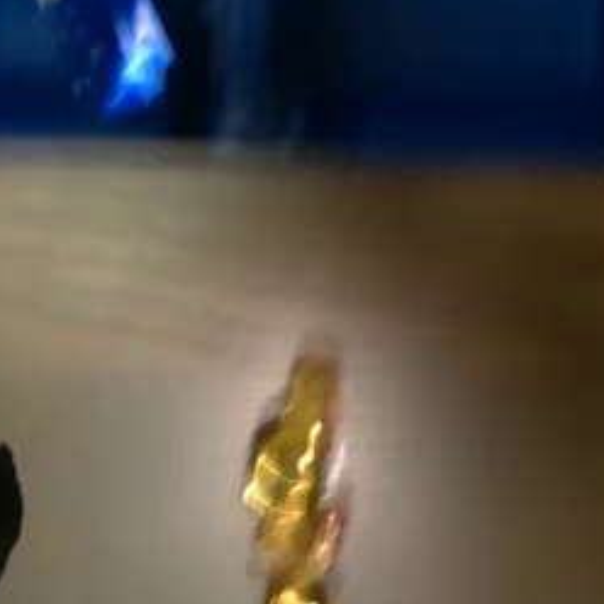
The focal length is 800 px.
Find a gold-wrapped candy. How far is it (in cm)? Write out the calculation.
Location: (295, 502)
Edges: (244, 494), (339, 494)
Size in the image = 339 - 244 = 95 px
Real size ≈ 2.7 cm
Depth = focal length × real size / size in the image = 800 × 2.7 / 95 = 22.7 cm
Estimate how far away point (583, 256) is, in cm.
23.2
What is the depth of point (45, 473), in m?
0.22
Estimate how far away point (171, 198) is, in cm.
22.0
